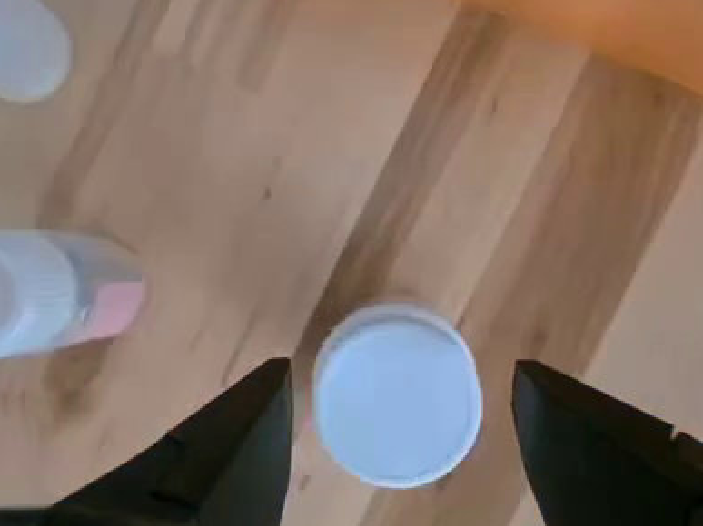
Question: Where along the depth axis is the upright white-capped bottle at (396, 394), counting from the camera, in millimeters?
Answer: It's roughly 123 mm from the lens.

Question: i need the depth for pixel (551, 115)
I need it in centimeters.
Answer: 19 cm.

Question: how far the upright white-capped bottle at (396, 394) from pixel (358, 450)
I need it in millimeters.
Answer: Best guess: 15 mm.

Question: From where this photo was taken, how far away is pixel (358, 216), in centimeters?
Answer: 19 cm, roughly.

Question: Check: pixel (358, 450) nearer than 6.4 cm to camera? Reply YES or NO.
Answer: NO

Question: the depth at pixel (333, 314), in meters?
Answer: Depth: 0.19 m.

